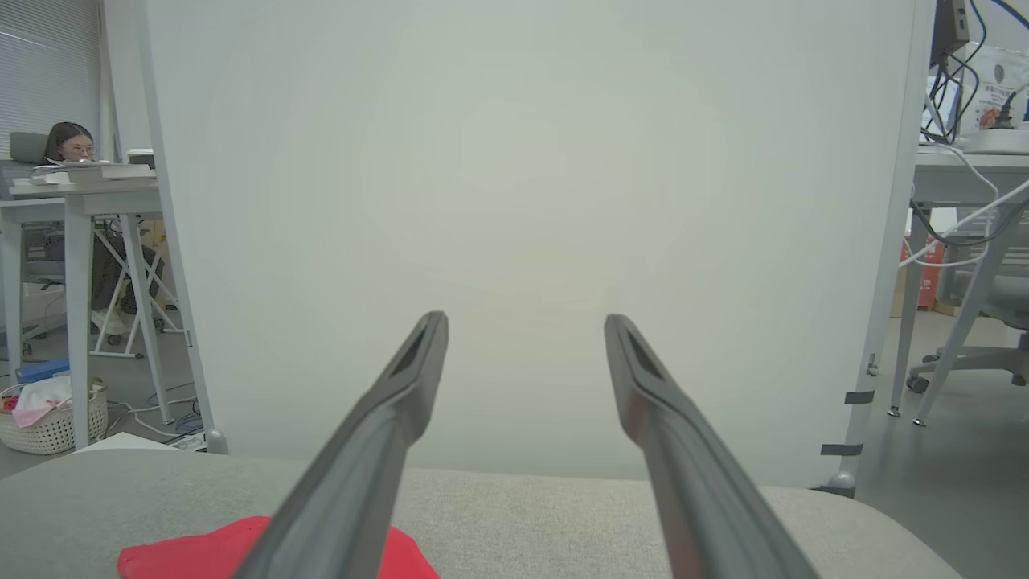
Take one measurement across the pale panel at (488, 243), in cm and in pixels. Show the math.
Real size ~ 120.4 cm
Edge pixels: (179, 243), (898, 243)
Apparent size = 898 - 179 = 719 px
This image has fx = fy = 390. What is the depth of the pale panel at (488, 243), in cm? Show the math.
Depth = focal length * real size / apparent size = 390 * 120.4 / 719 = 65.3 cm
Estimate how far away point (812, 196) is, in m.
0.56
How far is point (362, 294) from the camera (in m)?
0.69
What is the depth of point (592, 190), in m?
0.60
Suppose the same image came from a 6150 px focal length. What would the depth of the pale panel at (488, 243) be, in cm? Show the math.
Depth = focal length * real size / apparent size = 6150 * 120.4 / 719 = 1029.8 cm
